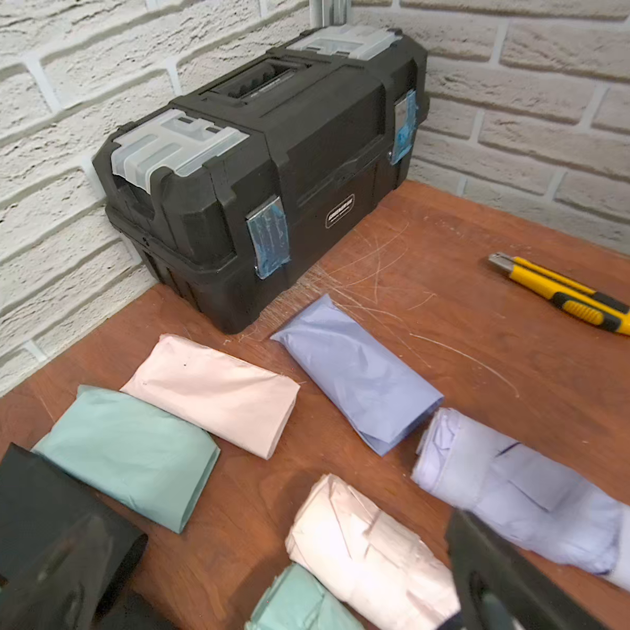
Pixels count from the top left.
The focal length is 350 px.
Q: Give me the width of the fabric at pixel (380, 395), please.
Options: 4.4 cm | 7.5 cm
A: 7.5 cm
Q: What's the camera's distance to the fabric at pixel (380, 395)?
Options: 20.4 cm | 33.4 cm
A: 33.4 cm
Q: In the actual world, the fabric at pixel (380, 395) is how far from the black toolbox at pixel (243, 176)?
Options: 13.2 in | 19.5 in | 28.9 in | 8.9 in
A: 8.9 in
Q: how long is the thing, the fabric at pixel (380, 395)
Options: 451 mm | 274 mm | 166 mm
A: 166 mm
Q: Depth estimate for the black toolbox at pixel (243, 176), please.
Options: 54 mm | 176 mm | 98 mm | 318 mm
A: 318 mm
